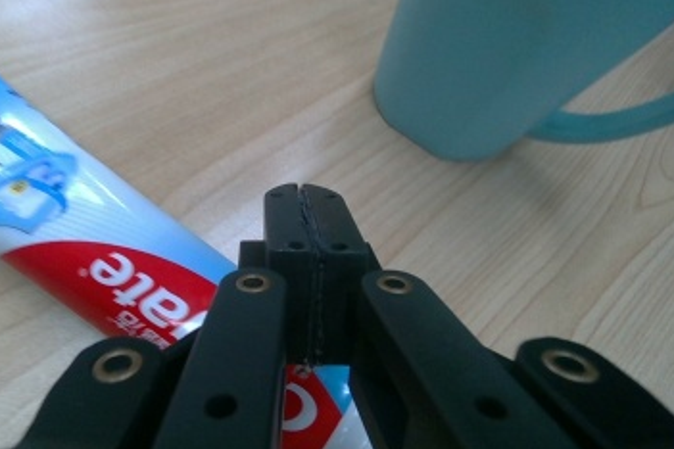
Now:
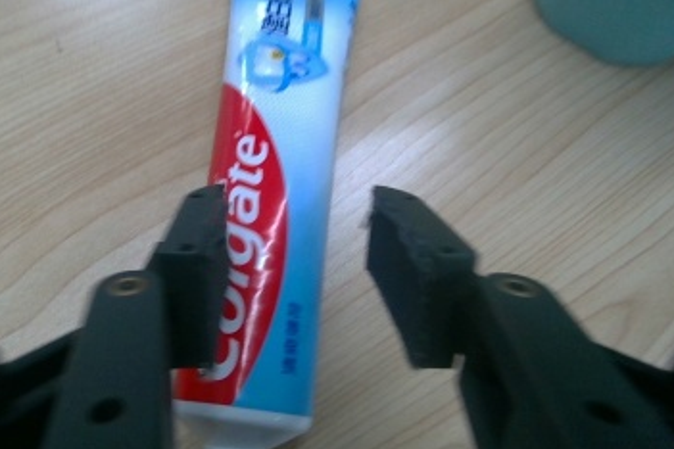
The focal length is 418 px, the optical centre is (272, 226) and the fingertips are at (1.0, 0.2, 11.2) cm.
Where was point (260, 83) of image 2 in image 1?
[41, 219]
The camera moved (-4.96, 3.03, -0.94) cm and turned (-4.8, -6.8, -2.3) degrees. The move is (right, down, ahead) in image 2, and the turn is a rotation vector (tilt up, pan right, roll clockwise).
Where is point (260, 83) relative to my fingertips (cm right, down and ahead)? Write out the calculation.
Same point in image 1: (41, 219)
Lens distortion: small
Without the rotation = (41, 219) rotated by (4.8, 6.8, 2.3) degrees = (102, 177)
Shift in x = 102 − 260 = -158 px
Pixels from centre = 102 − 272 = -170 px
Depth = (focal length × move right − pixels from centre × move ahead) ÷ shift = (418 × (-4.96) − (-170) × (-0.94)) ÷ (-158) = (-2073.28 − 159.8) ÷ (-158) = -2233.08 ÷ (-158) = 14.1 cm
Right of the camera = (x − centre x) × depth ÷ focal length = (260 − 272) × 14.1 ÷ 418 = -0.4 cm
Down from the camera = (y − centre y) × depth ÷ focal length = (83 − 226) × 14.1 ÷ 418 = -4.8 cm
From the fingertips = (right, down, depth) − fingertips = (-0.4, -4.8, 14.1) − (1.0, 0.2, 11.2) = (-1.4, -5.0, 2.9) cm
Between the fingers? no
